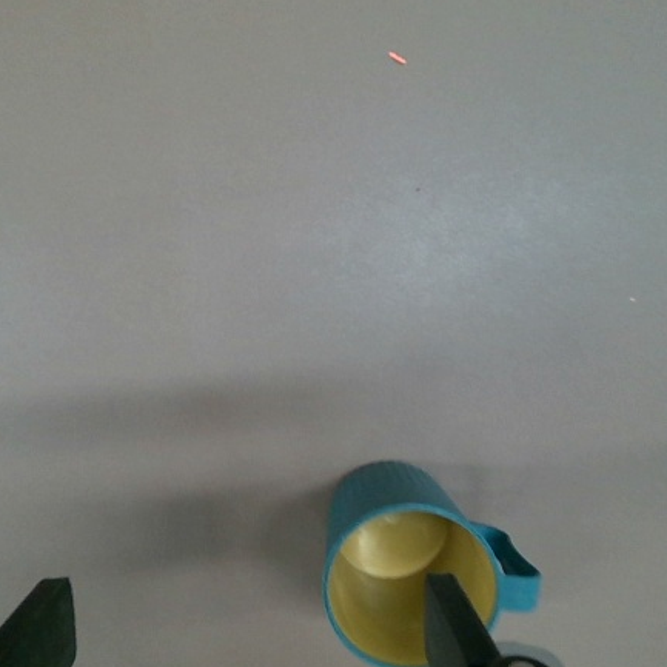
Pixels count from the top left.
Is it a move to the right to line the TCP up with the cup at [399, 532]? yes
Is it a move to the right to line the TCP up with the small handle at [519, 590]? yes
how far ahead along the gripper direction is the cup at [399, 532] 18.6 centimetres
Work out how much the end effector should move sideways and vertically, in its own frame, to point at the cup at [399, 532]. 7.9 centimetres right, 6.0 centimetres down
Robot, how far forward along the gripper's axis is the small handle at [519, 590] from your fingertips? 10.7 centimetres
